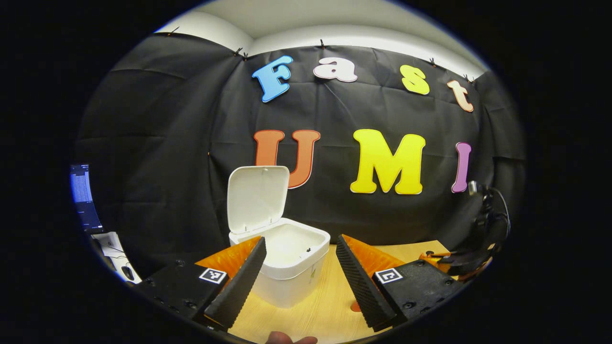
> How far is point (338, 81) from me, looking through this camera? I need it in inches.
24.9in
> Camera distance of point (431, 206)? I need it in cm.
52.8cm
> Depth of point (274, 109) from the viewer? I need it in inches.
28.0in
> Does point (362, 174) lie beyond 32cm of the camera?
yes
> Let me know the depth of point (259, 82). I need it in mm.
730mm
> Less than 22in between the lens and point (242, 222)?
yes
